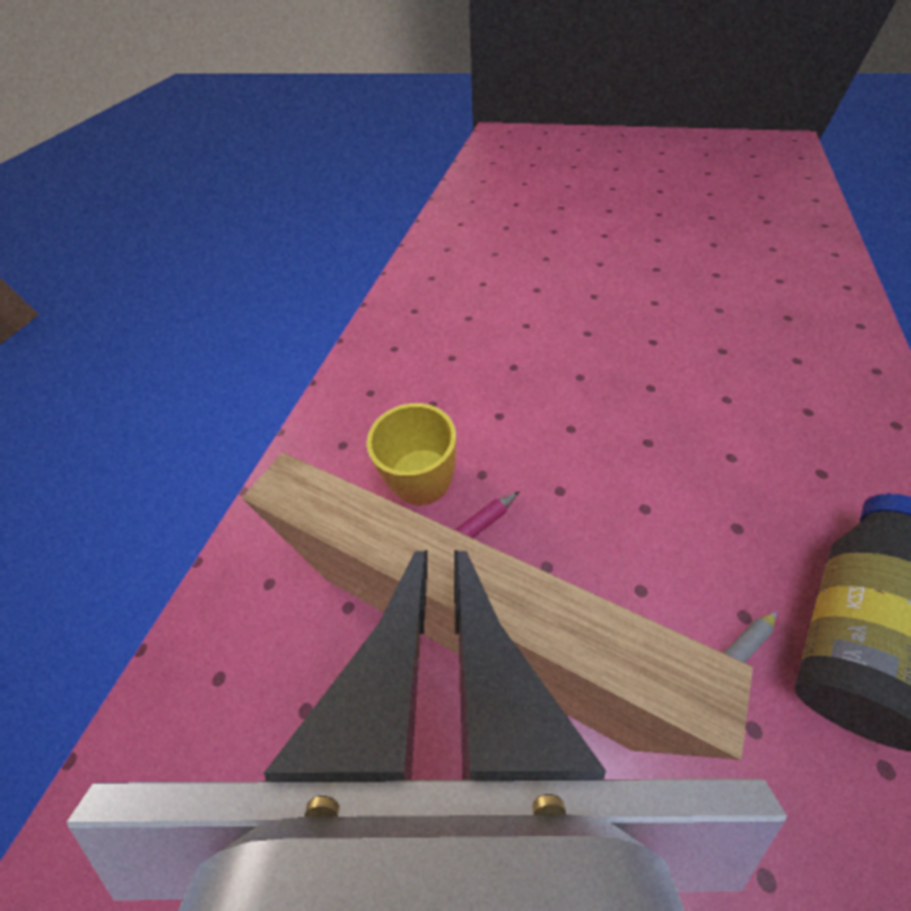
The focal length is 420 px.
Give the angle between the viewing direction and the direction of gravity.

Approximately 34 degrees

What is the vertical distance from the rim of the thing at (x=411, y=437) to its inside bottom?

Approximately 2 inches

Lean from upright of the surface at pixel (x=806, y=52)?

Approximately 0 degrees

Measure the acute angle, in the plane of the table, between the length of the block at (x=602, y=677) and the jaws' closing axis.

Approximately 28 degrees

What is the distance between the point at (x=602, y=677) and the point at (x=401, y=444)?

Approximately 9 inches

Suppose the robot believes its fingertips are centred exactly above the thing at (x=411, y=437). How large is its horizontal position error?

Approximately 5 inches

